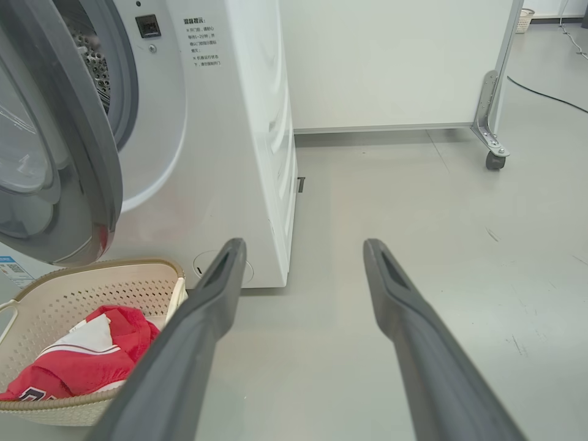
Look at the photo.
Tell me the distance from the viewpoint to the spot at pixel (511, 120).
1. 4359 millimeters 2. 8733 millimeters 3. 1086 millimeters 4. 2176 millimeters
3.
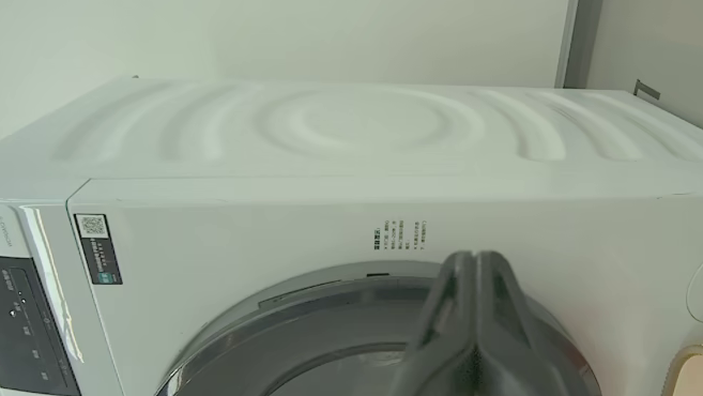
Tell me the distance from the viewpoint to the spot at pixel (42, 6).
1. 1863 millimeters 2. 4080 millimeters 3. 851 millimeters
3.
